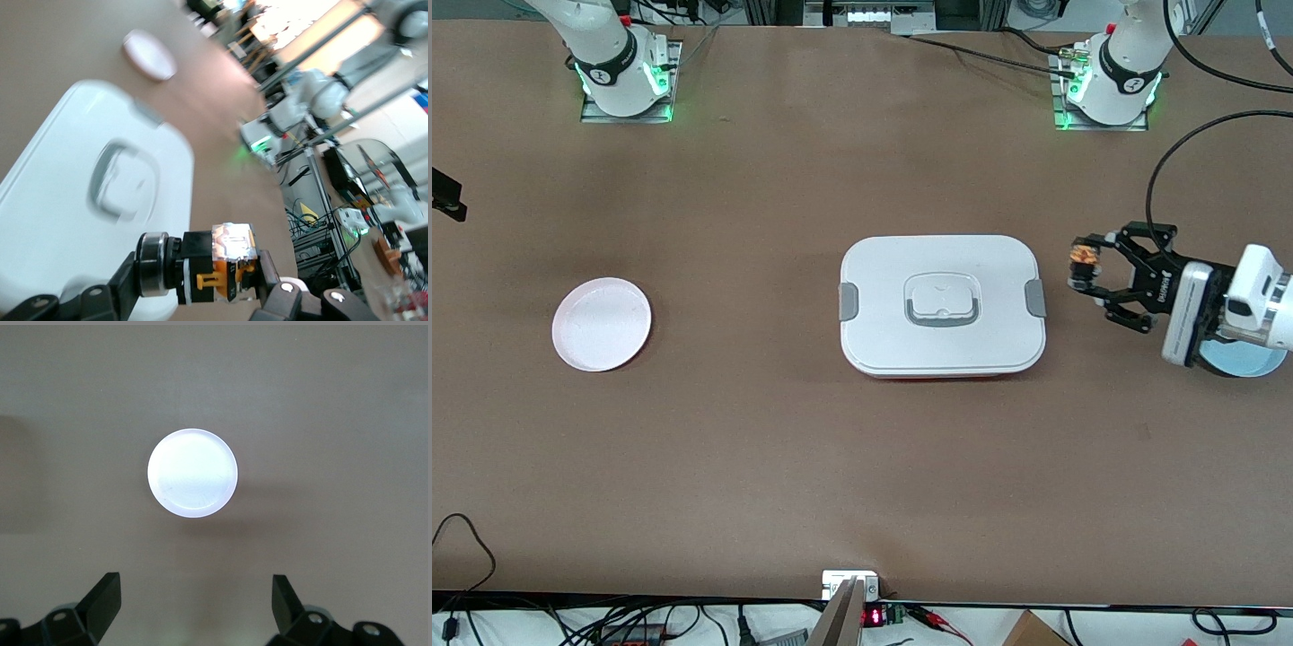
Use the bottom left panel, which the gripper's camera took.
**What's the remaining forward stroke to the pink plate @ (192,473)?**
390 millimetres

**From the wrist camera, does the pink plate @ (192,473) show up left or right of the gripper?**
left

